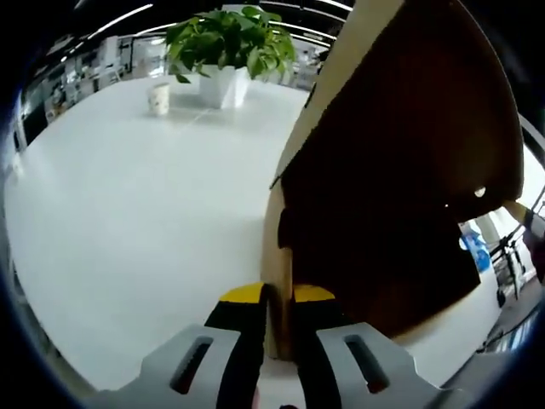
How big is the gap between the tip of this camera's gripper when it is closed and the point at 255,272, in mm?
55

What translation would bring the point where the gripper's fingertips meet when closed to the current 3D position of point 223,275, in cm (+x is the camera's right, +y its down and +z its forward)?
(-5.2, 2.0, 3.7)

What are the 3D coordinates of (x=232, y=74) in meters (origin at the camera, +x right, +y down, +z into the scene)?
(-0.114, -0.319, 0.353)

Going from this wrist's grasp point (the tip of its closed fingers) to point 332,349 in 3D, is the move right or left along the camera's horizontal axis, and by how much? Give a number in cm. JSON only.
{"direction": "right", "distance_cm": 2.1}

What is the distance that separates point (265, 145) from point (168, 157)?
18.5cm

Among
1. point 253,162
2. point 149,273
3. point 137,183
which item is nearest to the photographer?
point 149,273

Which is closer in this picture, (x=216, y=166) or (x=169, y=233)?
(x=169, y=233)

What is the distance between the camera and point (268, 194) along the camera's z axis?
0.822ft

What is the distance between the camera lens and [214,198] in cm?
22.4

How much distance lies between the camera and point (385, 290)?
162 mm

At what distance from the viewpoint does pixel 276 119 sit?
0.45 meters

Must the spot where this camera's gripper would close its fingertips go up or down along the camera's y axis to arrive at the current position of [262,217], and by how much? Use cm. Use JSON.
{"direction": "up", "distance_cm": 3.3}

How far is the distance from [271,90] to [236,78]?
0.39m

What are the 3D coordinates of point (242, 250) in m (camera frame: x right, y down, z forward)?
(-0.039, 0.051, 0.185)

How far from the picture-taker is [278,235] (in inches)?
4.47

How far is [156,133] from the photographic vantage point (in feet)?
0.98

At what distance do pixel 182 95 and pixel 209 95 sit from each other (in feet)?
0.65

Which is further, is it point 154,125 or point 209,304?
point 154,125

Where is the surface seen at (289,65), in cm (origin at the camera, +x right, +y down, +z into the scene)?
(3.3, -40.1, 41.1)

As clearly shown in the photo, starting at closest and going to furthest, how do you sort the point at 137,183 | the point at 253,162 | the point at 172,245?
1. the point at 172,245
2. the point at 137,183
3. the point at 253,162

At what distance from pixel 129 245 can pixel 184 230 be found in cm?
7.3

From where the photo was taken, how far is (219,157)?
28.3 cm

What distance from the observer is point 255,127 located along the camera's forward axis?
38.9cm

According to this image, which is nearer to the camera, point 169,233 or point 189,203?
point 169,233

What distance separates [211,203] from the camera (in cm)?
21.7

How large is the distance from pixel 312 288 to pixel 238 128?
36.5 cm

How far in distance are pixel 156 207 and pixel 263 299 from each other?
18.1 cm
